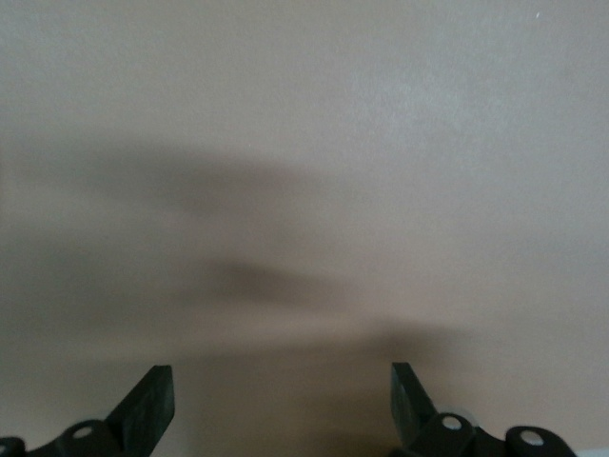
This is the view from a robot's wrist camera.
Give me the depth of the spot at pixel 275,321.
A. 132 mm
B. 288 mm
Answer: B. 288 mm
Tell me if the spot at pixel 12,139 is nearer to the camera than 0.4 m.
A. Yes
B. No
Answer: A. Yes
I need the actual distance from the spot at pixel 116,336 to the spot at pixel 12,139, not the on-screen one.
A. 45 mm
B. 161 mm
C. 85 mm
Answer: B. 161 mm
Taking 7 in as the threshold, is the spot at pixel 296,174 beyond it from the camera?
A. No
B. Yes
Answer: B. Yes
